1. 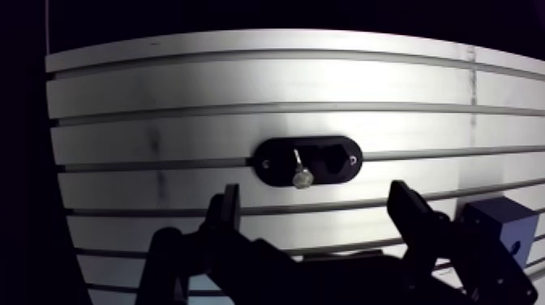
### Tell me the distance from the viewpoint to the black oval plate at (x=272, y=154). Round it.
about 0.28 m

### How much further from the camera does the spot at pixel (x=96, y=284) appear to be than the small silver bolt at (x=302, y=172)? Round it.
about 0.07 m

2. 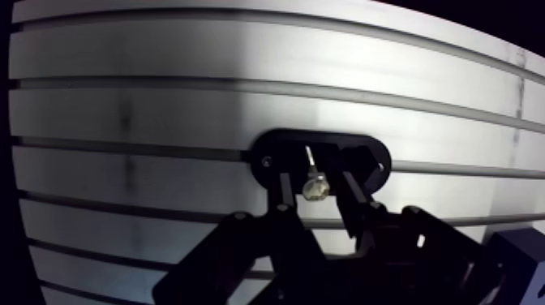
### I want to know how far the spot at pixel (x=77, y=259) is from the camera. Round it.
about 0.24 m

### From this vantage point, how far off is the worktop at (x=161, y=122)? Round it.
about 0.21 m

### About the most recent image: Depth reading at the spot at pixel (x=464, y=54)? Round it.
about 0.21 m

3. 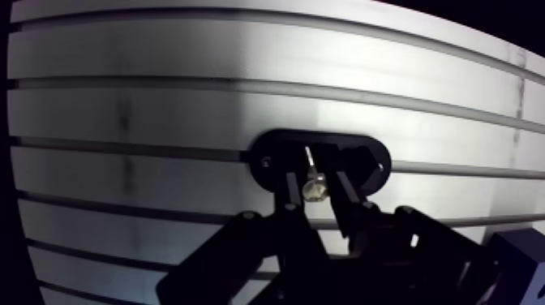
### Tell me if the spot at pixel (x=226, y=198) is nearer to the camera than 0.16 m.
no

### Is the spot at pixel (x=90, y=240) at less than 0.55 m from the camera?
yes

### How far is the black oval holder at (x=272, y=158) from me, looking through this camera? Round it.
about 0.21 m

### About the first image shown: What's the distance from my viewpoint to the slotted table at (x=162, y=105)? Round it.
about 0.28 m

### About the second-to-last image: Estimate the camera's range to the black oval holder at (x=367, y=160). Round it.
about 0.21 m

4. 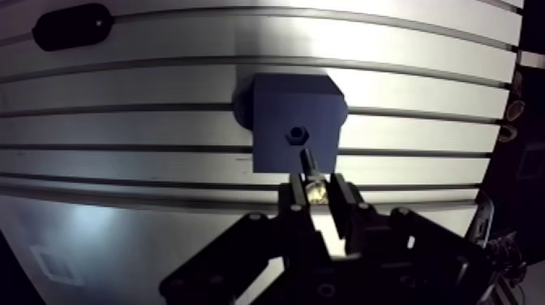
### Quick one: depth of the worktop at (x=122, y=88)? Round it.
about 0.31 m

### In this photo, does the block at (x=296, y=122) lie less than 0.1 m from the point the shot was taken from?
no

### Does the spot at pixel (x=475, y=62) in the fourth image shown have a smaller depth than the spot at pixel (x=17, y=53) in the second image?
no

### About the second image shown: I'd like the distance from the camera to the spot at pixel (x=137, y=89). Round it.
about 0.21 m

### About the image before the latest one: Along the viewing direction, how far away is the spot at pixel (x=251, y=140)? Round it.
about 0.22 m

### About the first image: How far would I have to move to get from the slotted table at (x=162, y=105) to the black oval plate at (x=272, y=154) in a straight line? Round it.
about 0.11 m

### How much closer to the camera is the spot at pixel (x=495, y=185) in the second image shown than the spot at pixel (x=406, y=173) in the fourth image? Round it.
0.12 m

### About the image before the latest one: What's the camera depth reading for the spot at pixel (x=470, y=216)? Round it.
about 0.24 m

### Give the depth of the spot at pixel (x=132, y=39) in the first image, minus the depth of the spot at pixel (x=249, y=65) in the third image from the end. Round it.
0.06 m

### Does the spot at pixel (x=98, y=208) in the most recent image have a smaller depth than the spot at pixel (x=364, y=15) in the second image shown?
no

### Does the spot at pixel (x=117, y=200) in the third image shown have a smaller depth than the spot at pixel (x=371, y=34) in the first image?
yes

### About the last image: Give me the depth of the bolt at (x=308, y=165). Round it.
about 0.19 m

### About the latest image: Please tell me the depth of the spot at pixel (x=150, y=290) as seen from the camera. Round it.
about 0.46 m

